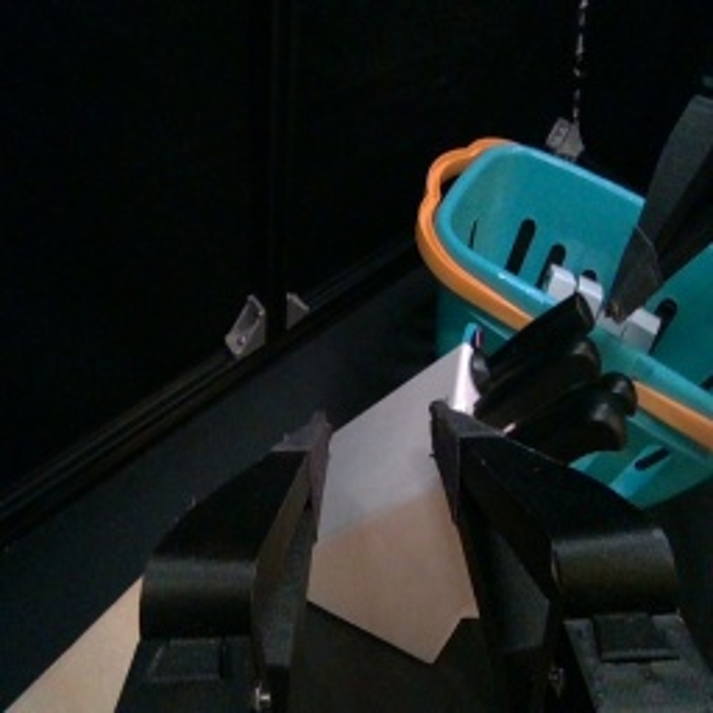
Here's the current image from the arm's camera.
Which has more distance from the camera: the spot at pixel (653, 552) or the spot at pixel (343, 176)? spot at pixel (343, 176)
camera distance: the spot at pixel (277, 132) less than the spot at pixel (644, 569)? Nope
If I drew a straight line from the spot at pixel (318, 307) to the spot at pixel (644, 569), how long would it be in cm? 29.5
How much farther from the viewer is the spot at pixel (318, 307) than the spot at pixel (65, 48) in cm? 17.7
